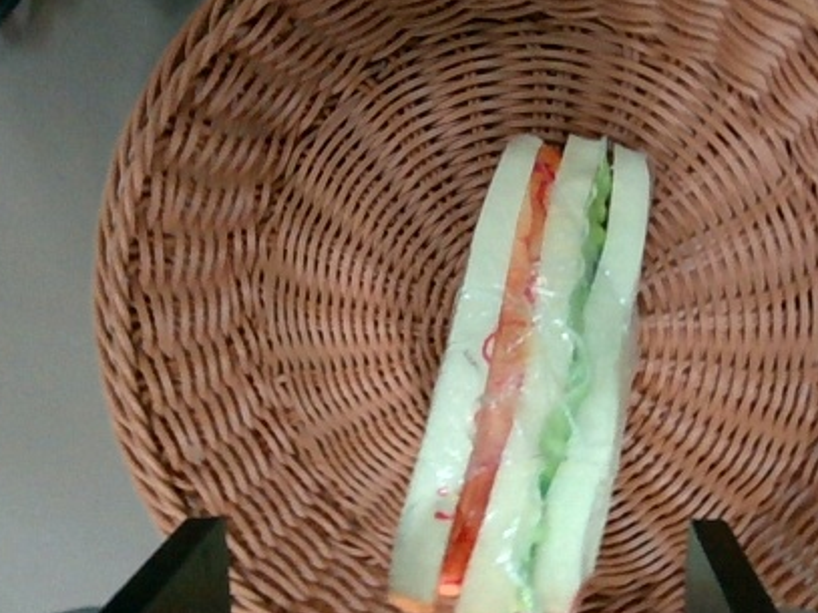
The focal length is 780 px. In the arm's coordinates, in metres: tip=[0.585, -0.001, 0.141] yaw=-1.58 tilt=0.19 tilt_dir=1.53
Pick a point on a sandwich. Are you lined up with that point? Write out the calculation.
Sandwich: pixel (527, 390)
Going straight down, the gripper lands at: (493, 476)
Gap right in the picture ≈ 0.006 m
Gap up in the picture ≈ 0.017 m
Picture right, in the arm's axes = (cos(yaw), sin(yaw)) = (cos(-1.58), sin(-1.58)) = (-0.009, -1.000)
Picture up, in the arm's axes = (-sin(yaw), cos(yaw)) = (1.000, -0.009)
Move = gap right × picture right + gap up × picture up = 0.006 × (-0.009, -1.000) + 0.017 × (1.000, -0.009) = (0.017, -0.006) m
Goal = tip + move = (0.585, -0.001) + (0.017, -0.006) = (0.602, -0.007) m
Length of the move = √(0.017² + (-0.006)²) = 0.018 m
Lined up (within 0.02 m)? 0.018 < 0.02, so yes
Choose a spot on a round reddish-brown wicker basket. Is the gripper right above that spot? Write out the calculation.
Round reddish-brown wicker basket: pixel (276, 189)
Going straight down, the gripper lands at: (493, 476)
Gap right in the picture ≈ -0.108 m
Gap up in the picture ≈ 0.066 m
Picture right, in the arm's axes = (cos(yaw), sin(yaw)) = (cos(-1.58), sin(-1.58)) = (-0.009, -1.000)
Picture up, in the arm's axes = (-sin(yaw), cos(yaw)) = (1.000, -0.009)
Move = gap right × picture right + gap up × picture up = -0.108 × (-0.009, -1.000) + 0.066 × (1.000, -0.009) = (0.067, 0.107) m
Goal = tip + move = (0.585, -0.001) + (0.067, 0.107) = (0.652, 0.106) m
Length of the move = √(0.067² + 0.107²) = 0.126 m
Lined up (within 0.02 m)? 0.126 ≥ 0.02, so no
